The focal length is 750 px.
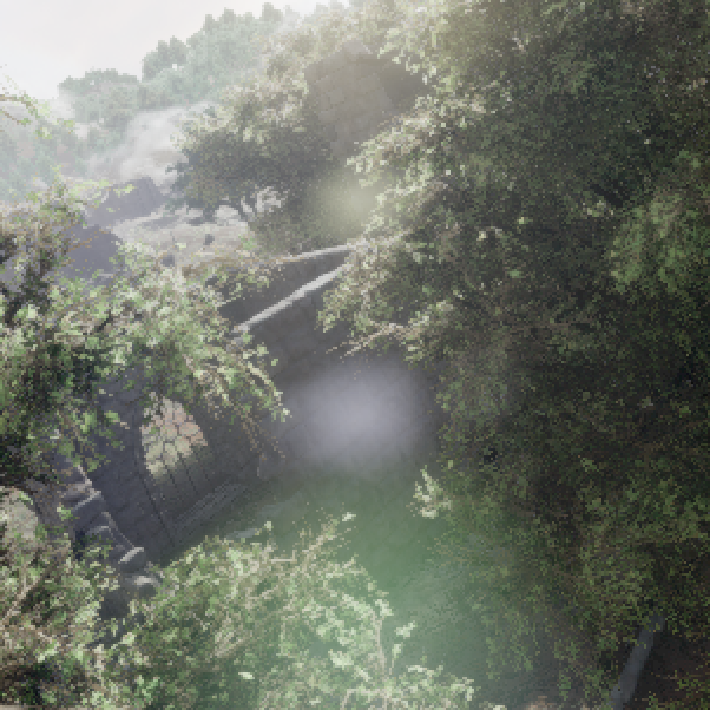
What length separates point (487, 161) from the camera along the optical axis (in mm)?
6337

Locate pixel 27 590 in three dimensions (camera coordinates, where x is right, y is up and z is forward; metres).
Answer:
(-1.42, -1.01, 3.38)

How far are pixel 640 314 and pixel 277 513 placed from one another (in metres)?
6.01

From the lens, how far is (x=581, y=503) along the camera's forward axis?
5.59 m

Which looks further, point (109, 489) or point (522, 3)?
point (109, 489)

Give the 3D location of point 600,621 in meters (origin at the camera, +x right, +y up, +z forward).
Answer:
(1.50, -1.61, 4.75)

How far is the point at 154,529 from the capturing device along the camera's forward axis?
15693mm

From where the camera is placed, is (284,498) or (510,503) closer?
(510,503)

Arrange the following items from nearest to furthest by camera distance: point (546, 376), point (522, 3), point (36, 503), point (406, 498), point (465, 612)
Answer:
point (522, 3) < point (546, 376) < point (465, 612) < point (406, 498) < point (36, 503)

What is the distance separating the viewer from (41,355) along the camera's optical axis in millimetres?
4547

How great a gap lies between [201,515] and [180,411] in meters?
8.91

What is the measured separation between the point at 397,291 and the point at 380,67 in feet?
40.1

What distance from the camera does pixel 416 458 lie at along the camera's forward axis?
1292 centimetres

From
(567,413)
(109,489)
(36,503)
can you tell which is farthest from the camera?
(109,489)

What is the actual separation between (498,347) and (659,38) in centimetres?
245

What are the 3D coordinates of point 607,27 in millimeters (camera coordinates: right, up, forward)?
(1751, 2279, 5061)

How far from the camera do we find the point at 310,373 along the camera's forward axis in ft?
37.4

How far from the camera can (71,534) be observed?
13.4m

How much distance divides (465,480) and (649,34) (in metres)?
3.65

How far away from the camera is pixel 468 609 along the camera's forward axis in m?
11.0

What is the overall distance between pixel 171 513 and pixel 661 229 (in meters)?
14.9

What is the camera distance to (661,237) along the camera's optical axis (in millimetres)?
4352

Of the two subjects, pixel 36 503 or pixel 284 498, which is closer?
pixel 284 498
